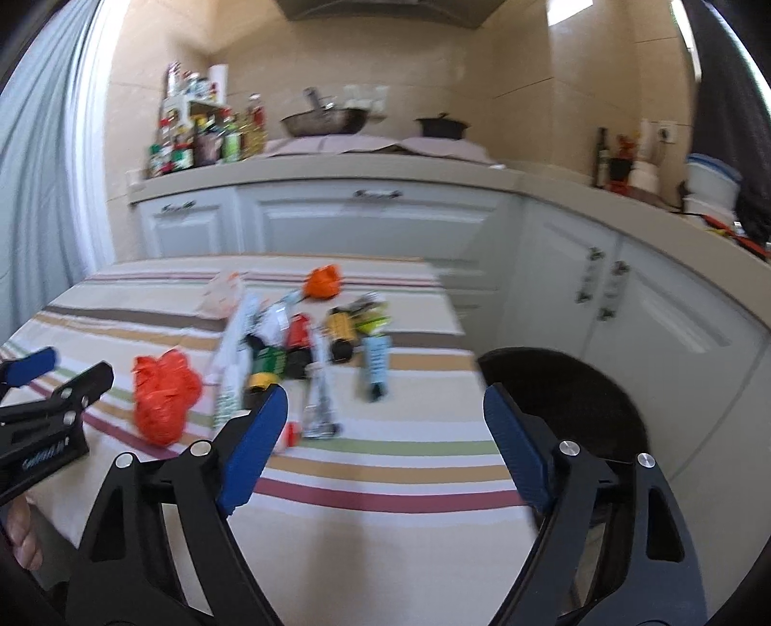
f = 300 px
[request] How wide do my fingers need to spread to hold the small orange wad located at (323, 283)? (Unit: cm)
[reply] Close to 4.3 centimetres.
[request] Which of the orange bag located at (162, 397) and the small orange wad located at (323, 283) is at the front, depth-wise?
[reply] the orange bag
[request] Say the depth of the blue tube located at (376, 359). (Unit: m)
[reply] Roughly 0.241 metres from the viewpoint.
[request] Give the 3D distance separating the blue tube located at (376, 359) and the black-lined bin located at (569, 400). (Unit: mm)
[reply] Approximately 332 millimetres.
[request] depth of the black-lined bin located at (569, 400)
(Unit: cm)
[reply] 37.7 centimetres.
